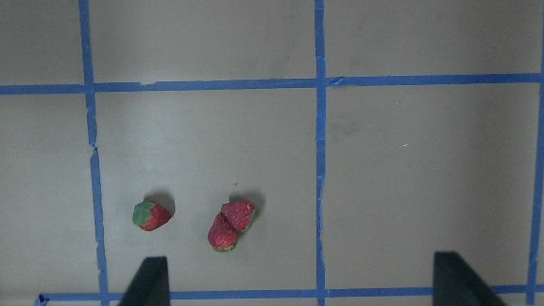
What lateral correction lines the TCP up with the strawberry at [150, 214]?
13.4 cm to the left
What's the z-distance of the strawberry at [150, 214] from the camera?
44.8 cm
